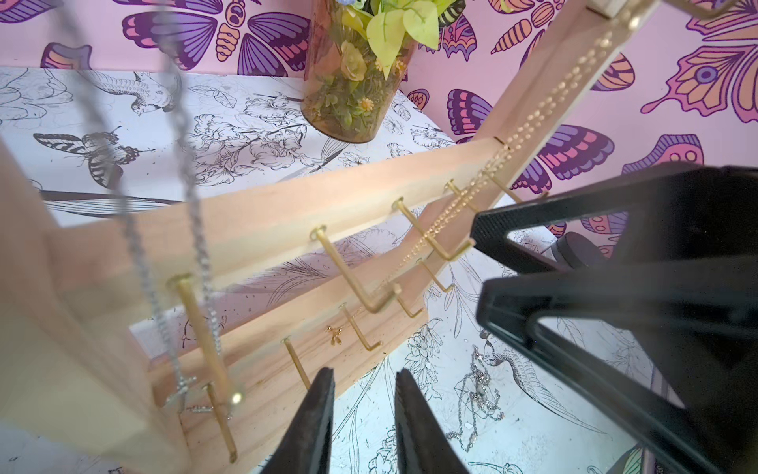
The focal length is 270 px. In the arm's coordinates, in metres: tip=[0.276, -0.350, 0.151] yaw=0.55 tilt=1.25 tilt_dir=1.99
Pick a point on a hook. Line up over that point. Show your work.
Hook: at (319, 229)
Where the gripper would land: (299, 443)
Error right in the picture ≈ -0.028 m, ignoring height (the point only appears right of the landing spot because of the viewpoint)
Error up in the picture ≈ 0.039 m
Picture right, in the arm's axes = (cos(yaw), sin(yaw)) = (cos(0.55), sin(0.55)) = (0.853, 0.523)
Picture up, in the arm's axes = (-sin(yaw), cos(yaw)) = (-0.523, 0.853)
Move = error right × picture right + error up × picture up = -0.028 × (0.853, 0.523) + 0.039 × (-0.523, 0.853) = (-0.044, 0.019) m
Target = tip + move = (0.276, -0.350) + (-0.044, 0.019) = (0.232, -0.331) m
Distance to move = √((-0.044)² + 0.019²) = 0.048 m
Already lined up (within 0.02 m)? 0.048 ≥ 0.02, so no
